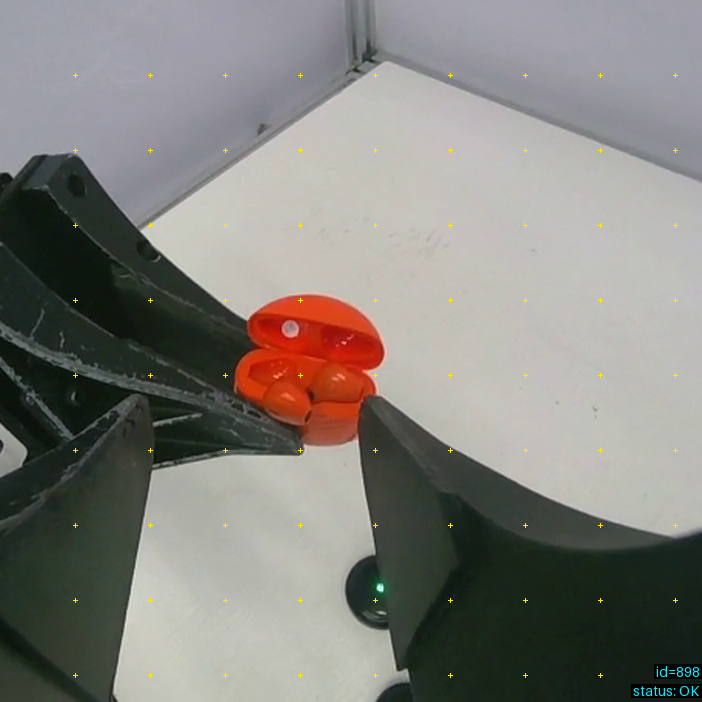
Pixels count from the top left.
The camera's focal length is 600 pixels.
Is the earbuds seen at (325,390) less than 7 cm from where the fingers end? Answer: yes
